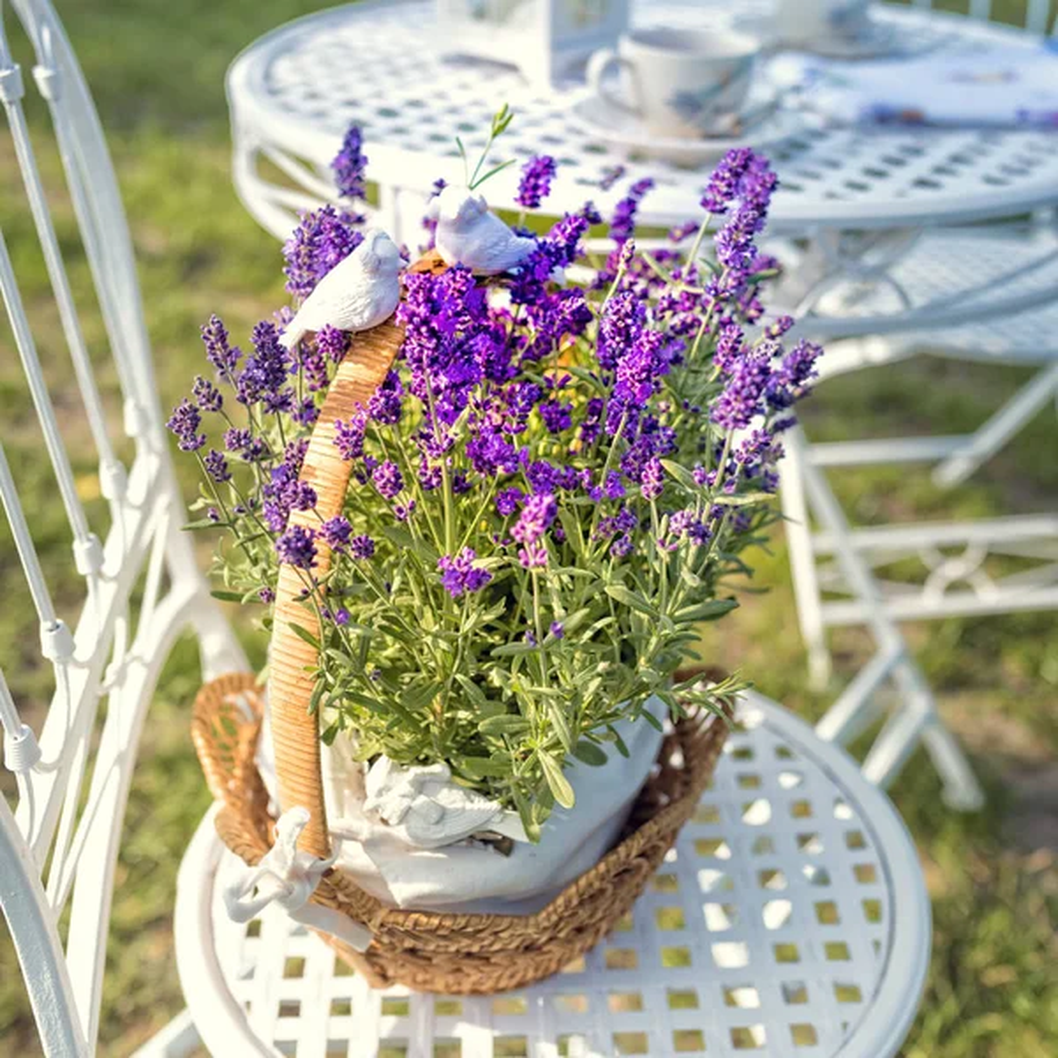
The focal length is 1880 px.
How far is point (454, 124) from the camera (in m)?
1.375
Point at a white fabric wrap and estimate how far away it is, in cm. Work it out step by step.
Position in the image: (480, 861)
Endpoints: (339, 857), (628, 812)
Apparent size = √((628 - 339)² + (857 - 812)²) = 292 px
Actual size ≈ 15.3 cm
Depth = focal length × actual size / apparent size = 1880 × 15.3 / 292 = 98.5 cm
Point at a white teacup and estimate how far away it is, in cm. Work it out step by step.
Position in the image: (678, 78)
Endpoints: (588, 78), (752, 80)
Apparent size = √((752 - 588)² + (80 - 78)²) = 164 px
Actual size ≈ 11.1 cm
Depth = focal length × actual size / apparent size = 1880 × 11.1 / 164 = 127.2 cm
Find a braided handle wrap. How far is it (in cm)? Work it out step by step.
Position in the image: (290, 584)
Endpoints: (300, 843), (417, 261)
Apparent size = √((417 - 300)² + (843 - 261)²) = 594 px
Actual size ≈ 28.6 cm
Depth = focal length × actual size / apparent size = 1880 × 28.6 / 594 = 90.5 cm
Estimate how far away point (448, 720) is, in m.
0.965
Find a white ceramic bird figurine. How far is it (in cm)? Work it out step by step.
Position in the image: (432, 806)
Endpoints: (365, 785), (524, 834)
Apparent size = √((524 - 365)² + (834 - 785)²) = 166 px
Actual size ≈ 8.4 cm
Depth = focal length × actual size / apparent size = 1880 × 8.4 / 166 = 95.1 cm
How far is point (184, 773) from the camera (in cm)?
173.0
